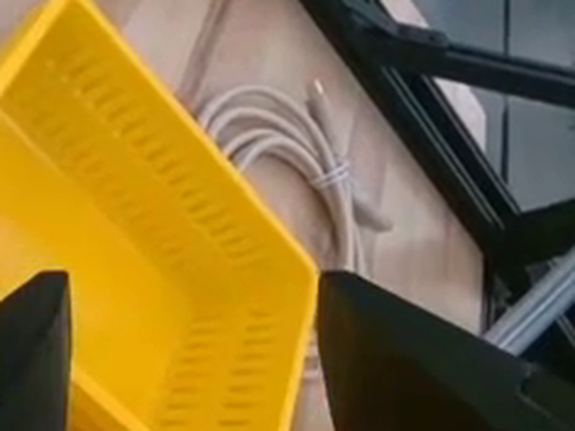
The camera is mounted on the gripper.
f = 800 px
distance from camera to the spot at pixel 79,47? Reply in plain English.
Roughly 10.2 in from the viewpoint.
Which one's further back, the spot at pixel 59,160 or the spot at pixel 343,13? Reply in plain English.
The spot at pixel 343,13 is more distant.
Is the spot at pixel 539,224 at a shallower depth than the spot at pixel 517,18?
yes
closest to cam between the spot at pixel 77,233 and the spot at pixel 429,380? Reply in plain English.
It's the spot at pixel 429,380.
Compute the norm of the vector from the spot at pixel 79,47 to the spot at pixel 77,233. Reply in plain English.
Estimated: 3.1 in.
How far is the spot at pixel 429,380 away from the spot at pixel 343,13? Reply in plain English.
It comes to 20.0 in.
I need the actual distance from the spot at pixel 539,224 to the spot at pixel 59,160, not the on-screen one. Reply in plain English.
18.9 in
